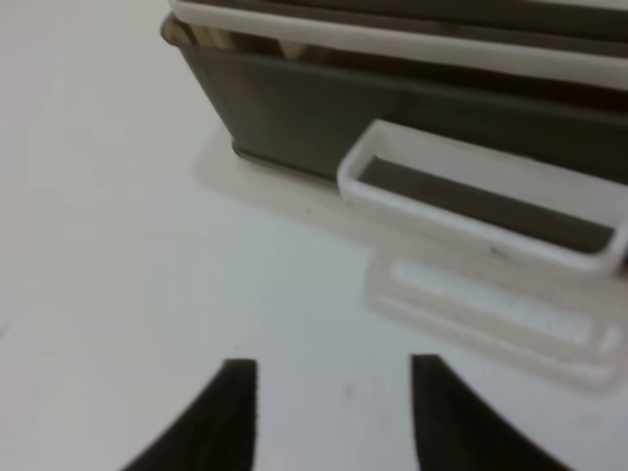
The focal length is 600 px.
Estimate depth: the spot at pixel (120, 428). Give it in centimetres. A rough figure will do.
26 centimetres
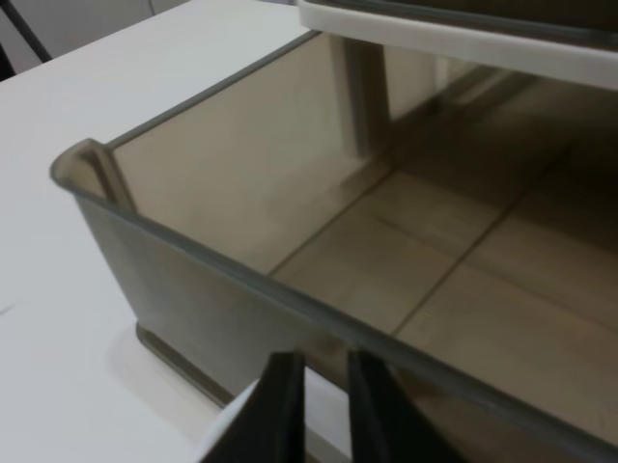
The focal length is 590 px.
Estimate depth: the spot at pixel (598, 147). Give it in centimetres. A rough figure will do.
32 centimetres
